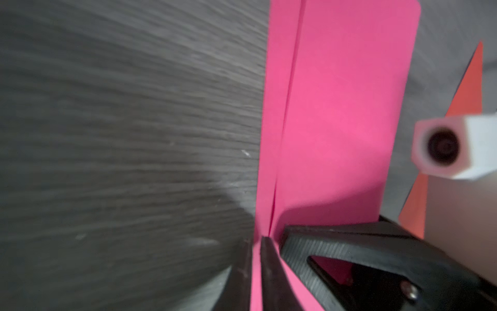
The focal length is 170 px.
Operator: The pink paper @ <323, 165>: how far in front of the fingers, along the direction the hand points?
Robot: The pink paper @ <323, 165> is 25 millimetres ahead.
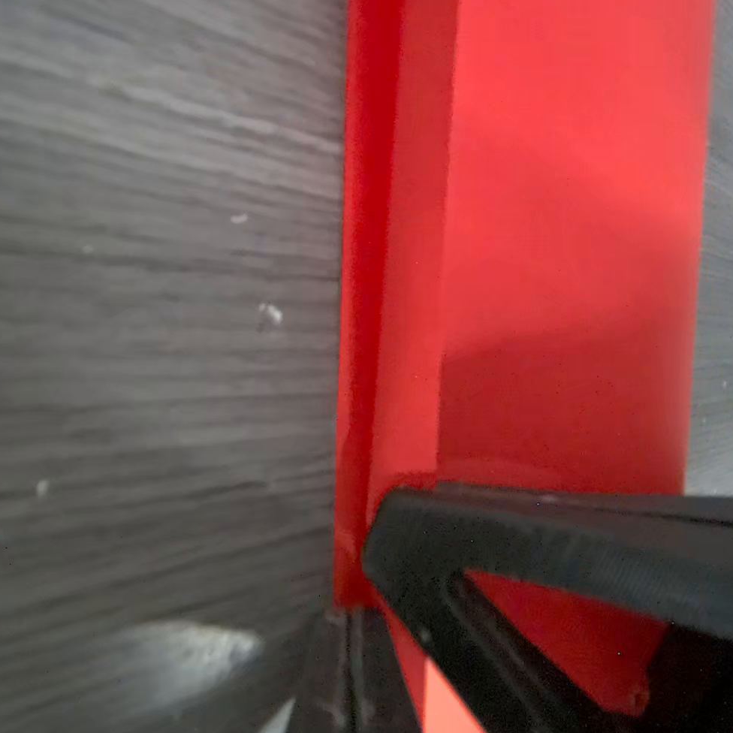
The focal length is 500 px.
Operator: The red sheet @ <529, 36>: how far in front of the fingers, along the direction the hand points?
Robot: The red sheet is 47 millimetres ahead.
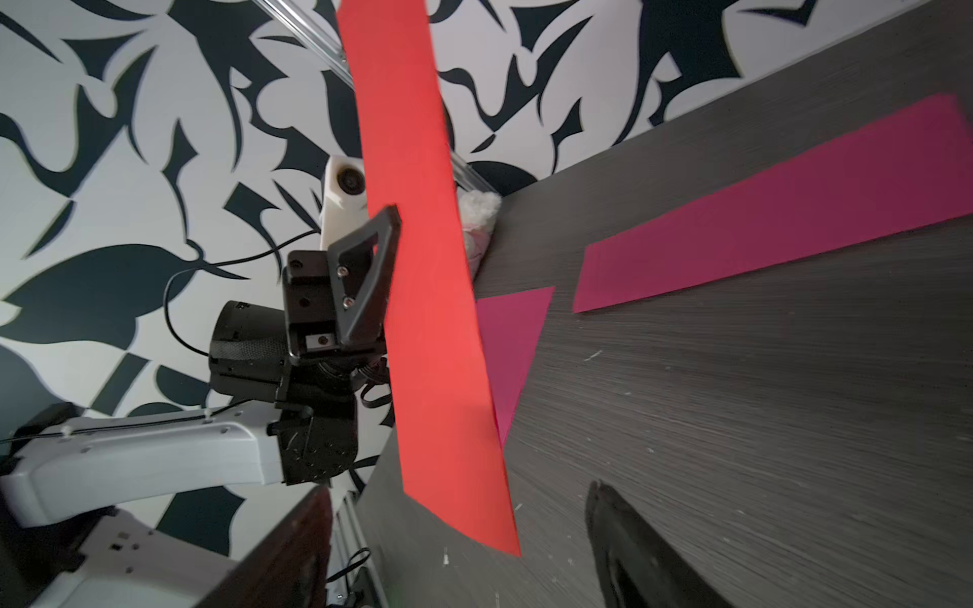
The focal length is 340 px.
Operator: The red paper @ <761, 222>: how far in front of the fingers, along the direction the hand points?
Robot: The red paper @ <761, 222> is 236 millimetres ahead.
